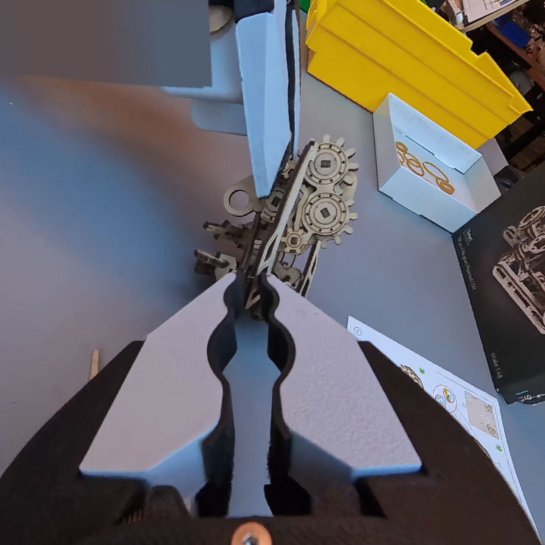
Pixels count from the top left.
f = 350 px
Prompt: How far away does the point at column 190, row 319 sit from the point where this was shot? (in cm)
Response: Approximately 10.2 centimetres.

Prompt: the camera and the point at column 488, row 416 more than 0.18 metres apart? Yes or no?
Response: Yes.

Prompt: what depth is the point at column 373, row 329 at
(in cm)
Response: Approximately 25.1 centimetres.

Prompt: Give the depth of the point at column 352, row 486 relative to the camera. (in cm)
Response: Approximately 6.0 centimetres.

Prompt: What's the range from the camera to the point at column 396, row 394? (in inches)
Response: Approximately 3.1 inches.

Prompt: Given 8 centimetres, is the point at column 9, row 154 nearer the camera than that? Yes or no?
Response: No.

